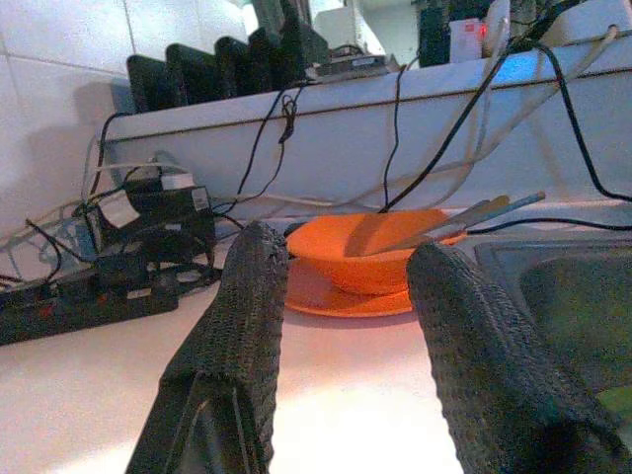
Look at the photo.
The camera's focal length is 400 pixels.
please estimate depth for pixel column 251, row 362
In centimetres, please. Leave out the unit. 6.3
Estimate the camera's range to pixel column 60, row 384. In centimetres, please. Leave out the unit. 33.1
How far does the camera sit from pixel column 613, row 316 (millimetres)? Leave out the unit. 464
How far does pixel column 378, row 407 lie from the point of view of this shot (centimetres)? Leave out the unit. 25.6
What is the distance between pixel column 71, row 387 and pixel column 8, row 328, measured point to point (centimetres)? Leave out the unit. 15.4
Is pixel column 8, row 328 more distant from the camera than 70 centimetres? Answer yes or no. no
